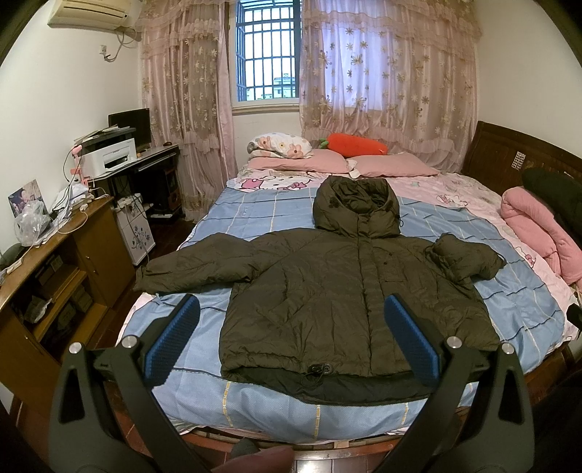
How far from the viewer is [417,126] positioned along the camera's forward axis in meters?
1.539

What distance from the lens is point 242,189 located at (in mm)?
1165

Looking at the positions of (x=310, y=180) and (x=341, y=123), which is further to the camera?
(x=341, y=123)

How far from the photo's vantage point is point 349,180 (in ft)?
2.826

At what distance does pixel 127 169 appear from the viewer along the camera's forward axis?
3.598 feet

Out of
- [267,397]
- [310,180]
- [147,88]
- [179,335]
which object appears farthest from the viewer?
[147,88]

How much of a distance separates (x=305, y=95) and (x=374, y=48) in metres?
0.719

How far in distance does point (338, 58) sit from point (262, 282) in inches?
66.93

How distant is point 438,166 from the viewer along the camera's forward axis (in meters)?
1.632

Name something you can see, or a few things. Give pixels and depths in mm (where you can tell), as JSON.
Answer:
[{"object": "bedside cabinet", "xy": [55, 269]}, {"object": "pink pillows", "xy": [393, 164], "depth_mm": 1426}, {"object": "olive hooded puffer jacket", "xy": [342, 291], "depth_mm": 490}]

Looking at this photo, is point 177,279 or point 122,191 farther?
point 122,191

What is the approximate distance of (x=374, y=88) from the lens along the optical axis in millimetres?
1417

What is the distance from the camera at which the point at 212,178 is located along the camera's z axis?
178.6 cm

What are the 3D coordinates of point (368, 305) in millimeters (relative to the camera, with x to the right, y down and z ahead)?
(170, 166, 454)

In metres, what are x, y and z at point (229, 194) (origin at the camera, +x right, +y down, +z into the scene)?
(-0.312, -0.182, 1.099)

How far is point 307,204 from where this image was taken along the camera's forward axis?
0.963m

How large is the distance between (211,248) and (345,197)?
507 millimetres

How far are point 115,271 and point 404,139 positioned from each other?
7.625 feet
